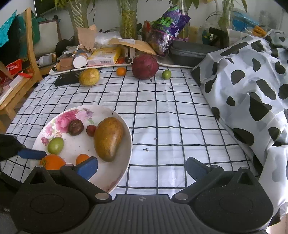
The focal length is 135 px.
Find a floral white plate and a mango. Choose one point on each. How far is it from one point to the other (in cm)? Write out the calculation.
Floral white plate: pixel (78, 149), depth ≈ 22.9 cm
Mango: pixel (108, 138), depth ≈ 20.3 cm
Gap across the image ≈ 7.0 cm
Depth gap = 22.9 − 20.3 = 2.6 cm
Total distance = √(gap across the image² + depth gap²) = √(7.0² + 2.6²) = 7.5 cm
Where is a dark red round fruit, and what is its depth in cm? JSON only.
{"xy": [145, 67], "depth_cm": 33.3}
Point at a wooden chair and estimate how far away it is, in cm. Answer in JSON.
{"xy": [36, 72], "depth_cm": 65.2}
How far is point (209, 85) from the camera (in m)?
0.301
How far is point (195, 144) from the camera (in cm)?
23.6
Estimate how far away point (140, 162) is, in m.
0.216
